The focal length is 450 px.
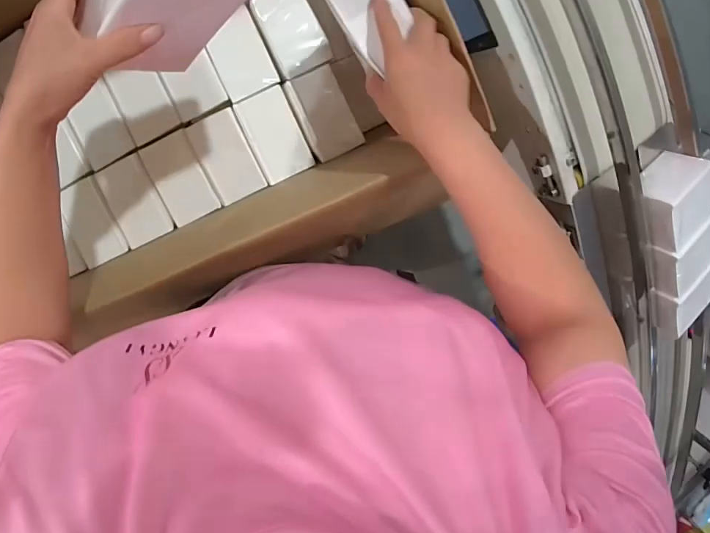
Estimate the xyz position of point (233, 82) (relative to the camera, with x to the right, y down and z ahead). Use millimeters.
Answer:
(-153, -232, 522)

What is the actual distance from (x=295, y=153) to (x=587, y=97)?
377mm

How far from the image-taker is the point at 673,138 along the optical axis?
530 mm

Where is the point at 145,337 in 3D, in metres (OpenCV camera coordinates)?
(-0.140, 0.052, 0.281)

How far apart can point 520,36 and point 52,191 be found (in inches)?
18.70

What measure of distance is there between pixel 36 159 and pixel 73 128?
0.323m

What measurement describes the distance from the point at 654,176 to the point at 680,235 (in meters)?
0.104

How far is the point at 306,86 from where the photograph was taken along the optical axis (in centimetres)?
53.2

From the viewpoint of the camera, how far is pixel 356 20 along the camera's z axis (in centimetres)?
38.6

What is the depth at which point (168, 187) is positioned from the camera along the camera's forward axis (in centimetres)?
55.0

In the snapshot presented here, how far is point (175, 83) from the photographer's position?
0.505 m

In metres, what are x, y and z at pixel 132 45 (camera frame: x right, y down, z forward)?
(-0.142, -0.139, 0.237)

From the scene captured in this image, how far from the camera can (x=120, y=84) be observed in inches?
26.77

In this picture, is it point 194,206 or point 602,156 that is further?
point 194,206

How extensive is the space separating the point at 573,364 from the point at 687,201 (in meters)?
0.333

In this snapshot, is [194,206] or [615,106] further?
[194,206]

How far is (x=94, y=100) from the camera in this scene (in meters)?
0.486

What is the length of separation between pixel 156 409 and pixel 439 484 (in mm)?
147

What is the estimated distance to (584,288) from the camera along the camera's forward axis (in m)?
0.323

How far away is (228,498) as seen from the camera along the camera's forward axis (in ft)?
0.588

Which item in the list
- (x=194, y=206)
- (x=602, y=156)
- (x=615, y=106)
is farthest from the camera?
(x=194, y=206)

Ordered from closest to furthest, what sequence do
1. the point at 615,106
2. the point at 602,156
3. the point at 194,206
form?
the point at 615,106, the point at 602,156, the point at 194,206
